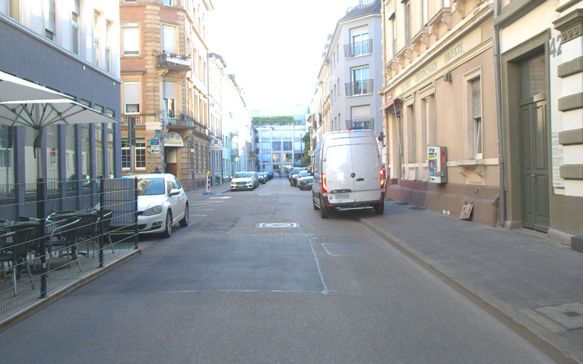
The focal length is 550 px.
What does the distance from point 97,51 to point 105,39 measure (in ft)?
1.79

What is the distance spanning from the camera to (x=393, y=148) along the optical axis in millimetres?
24411

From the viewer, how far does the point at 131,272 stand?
8326mm

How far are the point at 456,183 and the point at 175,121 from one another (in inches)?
1110

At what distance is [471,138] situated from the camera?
14.5 meters

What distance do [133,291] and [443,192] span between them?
11.5 metres

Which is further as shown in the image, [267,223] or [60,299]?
[267,223]

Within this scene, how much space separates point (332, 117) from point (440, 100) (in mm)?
34544

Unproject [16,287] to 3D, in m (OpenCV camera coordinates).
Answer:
(-3.48, 1.28, 7.00)

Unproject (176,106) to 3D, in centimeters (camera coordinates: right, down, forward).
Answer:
(-837, -526, 4007)

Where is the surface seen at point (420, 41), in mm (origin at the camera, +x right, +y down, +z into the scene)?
(4438, -4622, 18952)

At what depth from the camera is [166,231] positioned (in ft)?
41.9

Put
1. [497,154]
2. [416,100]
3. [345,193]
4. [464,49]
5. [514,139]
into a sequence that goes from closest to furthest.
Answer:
[514,139] → [497,154] → [464,49] → [345,193] → [416,100]

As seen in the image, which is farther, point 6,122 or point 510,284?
point 6,122

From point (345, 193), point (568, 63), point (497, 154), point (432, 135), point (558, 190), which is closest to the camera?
point (568, 63)

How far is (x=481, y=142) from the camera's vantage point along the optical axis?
14367mm

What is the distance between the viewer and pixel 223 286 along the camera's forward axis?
7.09 metres

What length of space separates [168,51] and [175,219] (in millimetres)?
28434

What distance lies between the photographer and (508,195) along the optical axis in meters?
11.9

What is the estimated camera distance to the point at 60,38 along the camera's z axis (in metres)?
17.7

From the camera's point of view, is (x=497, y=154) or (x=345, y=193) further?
(x=345, y=193)

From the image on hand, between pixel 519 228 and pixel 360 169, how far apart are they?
20.8 feet

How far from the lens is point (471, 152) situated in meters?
14.5
